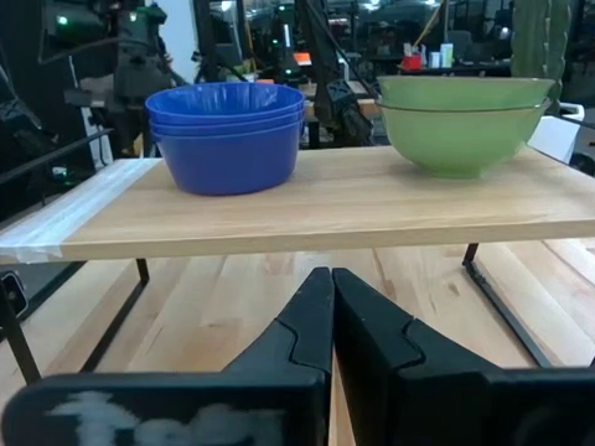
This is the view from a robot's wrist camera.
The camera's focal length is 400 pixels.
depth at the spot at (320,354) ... 6 cm.
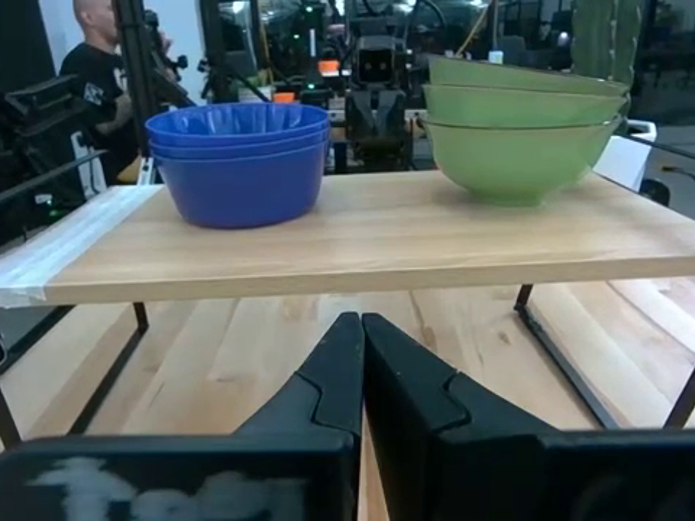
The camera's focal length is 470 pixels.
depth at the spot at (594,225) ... 27 cm.
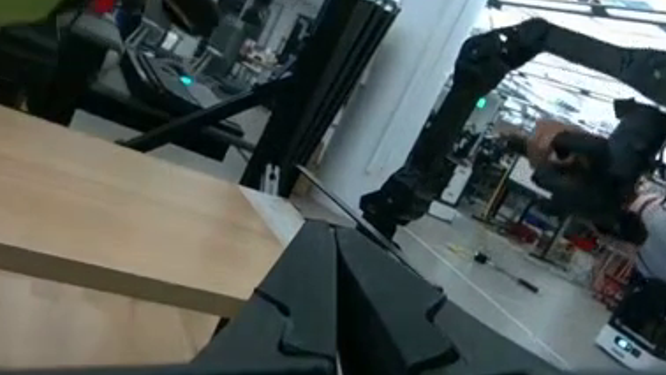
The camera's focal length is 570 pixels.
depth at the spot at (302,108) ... 84 cm.
